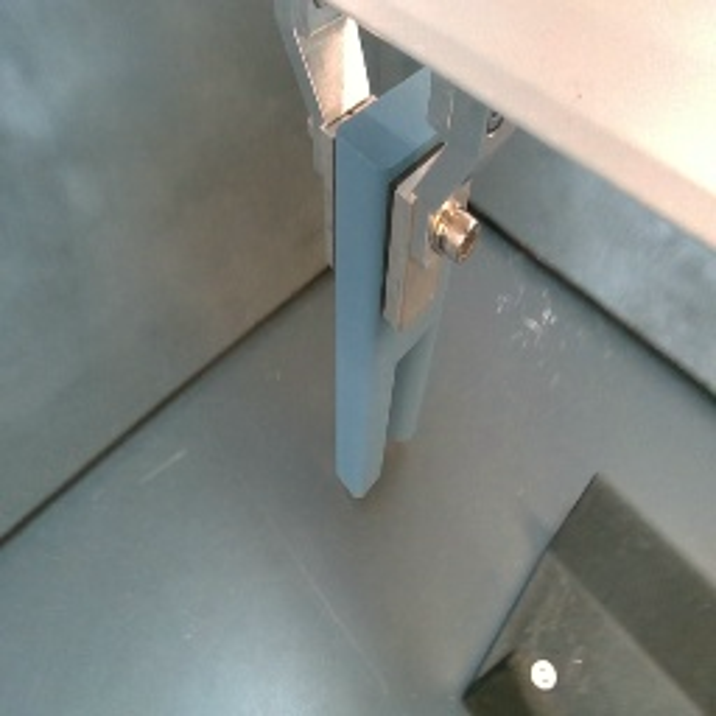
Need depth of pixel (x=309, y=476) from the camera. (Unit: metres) approx. 0.264 metres
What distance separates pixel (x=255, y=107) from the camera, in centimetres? approx. 29.9 centimetres
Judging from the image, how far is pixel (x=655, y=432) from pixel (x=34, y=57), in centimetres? approx. 40.5 centimetres
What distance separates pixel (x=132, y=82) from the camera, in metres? approx. 0.259 metres
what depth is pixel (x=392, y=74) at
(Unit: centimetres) approx. 35.7 centimetres
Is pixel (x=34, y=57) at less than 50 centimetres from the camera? yes
